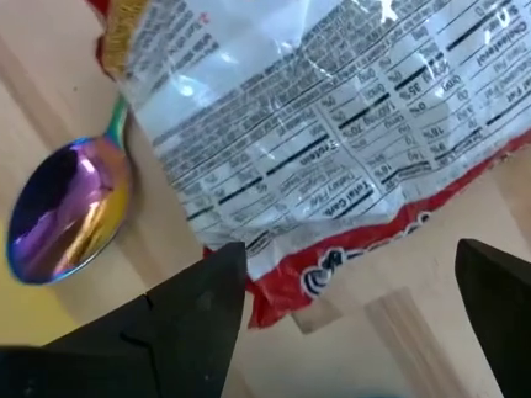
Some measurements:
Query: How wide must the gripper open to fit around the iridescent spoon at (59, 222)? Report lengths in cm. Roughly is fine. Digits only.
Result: 3
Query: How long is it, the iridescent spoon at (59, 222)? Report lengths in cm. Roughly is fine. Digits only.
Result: 5
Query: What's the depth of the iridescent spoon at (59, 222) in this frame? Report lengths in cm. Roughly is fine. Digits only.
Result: 13
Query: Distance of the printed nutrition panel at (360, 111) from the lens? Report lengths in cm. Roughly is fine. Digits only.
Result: 9
